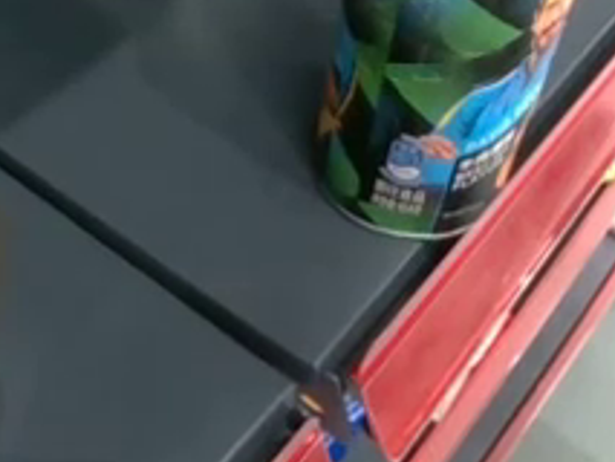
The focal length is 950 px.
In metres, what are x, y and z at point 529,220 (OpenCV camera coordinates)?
(0.080, -0.003, 0.347)

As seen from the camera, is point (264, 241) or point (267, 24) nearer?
point (264, 241)

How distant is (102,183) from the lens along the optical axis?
0.312m

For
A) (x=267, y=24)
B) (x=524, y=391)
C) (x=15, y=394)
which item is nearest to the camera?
(x=15, y=394)

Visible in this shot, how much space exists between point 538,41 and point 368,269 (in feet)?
0.277

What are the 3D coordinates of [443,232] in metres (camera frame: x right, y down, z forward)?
(0.044, 0.001, 0.310)

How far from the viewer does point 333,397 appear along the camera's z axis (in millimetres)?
276

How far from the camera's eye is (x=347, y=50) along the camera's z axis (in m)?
0.280

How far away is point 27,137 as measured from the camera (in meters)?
0.322

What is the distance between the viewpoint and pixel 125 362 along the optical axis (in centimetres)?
27.2

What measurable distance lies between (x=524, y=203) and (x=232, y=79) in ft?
0.369

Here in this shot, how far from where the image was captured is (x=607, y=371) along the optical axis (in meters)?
1.349

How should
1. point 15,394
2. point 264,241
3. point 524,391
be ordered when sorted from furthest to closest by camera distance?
point 524,391 → point 264,241 → point 15,394

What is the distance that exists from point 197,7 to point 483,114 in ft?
0.462

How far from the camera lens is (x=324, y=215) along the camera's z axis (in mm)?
310

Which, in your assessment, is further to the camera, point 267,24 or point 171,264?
point 267,24

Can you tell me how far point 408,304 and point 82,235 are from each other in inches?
4.08

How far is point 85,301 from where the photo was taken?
28.4cm

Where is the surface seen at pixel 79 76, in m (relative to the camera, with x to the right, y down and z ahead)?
(-0.080, -0.054, 0.340)

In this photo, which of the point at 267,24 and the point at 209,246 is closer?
the point at 209,246

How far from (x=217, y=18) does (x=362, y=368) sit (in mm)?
154

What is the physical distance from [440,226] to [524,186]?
0.146ft

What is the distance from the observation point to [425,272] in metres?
0.311
